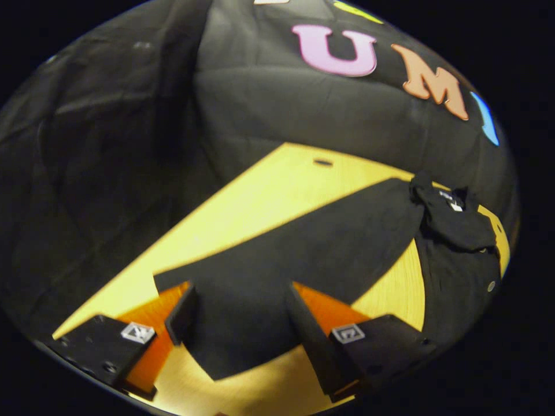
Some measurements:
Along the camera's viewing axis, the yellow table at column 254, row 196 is 28.6 centimeters out.
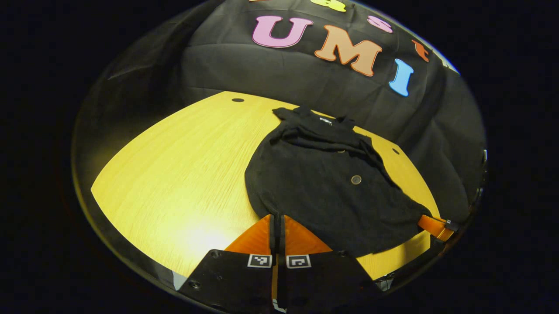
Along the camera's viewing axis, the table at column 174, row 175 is 19.0 centimeters out.
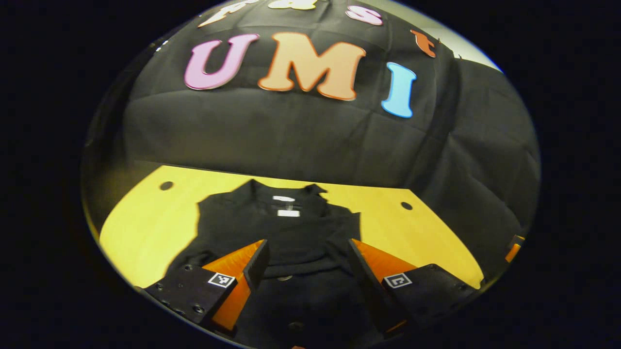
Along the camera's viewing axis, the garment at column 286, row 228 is 31.0 centimeters out.
